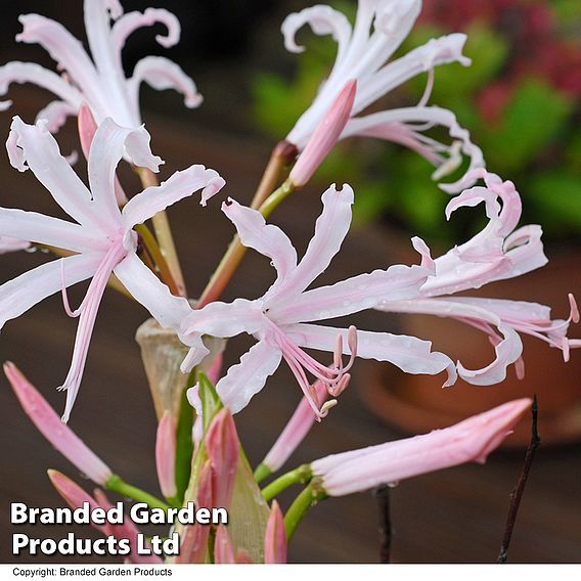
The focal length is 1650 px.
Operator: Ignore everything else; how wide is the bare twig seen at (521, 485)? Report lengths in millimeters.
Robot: 2 mm.
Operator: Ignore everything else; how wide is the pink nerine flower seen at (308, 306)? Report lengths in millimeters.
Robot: 50 mm.
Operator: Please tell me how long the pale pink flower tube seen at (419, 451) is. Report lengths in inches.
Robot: 2 in.
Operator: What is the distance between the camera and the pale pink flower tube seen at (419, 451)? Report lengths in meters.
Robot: 0.37 m.
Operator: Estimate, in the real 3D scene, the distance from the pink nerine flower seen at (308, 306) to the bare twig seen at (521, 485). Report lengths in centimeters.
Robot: 6 cm.
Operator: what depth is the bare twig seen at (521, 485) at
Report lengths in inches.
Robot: 14 in.
